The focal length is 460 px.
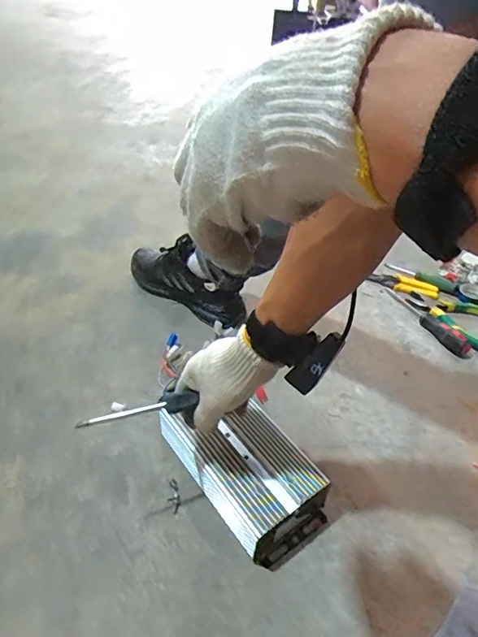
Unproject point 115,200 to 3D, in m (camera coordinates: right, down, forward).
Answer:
(-0.330, -0.317, 1.243)

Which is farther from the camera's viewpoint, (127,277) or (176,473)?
(127,277)

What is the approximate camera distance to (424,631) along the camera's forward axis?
1.708 feet

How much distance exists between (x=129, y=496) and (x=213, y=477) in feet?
0.398

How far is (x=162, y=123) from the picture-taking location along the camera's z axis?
5.432 feet

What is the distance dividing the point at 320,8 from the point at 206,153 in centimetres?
222.8

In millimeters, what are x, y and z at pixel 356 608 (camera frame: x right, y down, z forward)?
(135, 334, 533)

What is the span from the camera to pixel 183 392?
54.4 centimetres

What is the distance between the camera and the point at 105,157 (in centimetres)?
145.0

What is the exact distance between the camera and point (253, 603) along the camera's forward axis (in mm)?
535

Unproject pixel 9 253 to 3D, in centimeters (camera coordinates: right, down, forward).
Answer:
(-46.5, -13.1, 93.8)

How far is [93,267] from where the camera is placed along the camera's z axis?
996mm

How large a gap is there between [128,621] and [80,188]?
3.489 feet

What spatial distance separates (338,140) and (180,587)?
548mm

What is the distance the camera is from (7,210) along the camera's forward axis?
1.086 m

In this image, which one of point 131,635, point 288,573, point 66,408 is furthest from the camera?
point 66,408

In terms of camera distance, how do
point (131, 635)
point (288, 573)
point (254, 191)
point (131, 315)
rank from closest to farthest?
point (254, 191)
point (131, 635)
point (288, 573)
point (131, 315)

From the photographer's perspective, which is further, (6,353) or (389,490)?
(6,353)

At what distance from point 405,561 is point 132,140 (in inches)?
56.04

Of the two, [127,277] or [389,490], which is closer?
[389,490]

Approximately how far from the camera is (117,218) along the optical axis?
1.147 meters

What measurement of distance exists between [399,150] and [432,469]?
2.101 feet

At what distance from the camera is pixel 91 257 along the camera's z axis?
3.339 ft
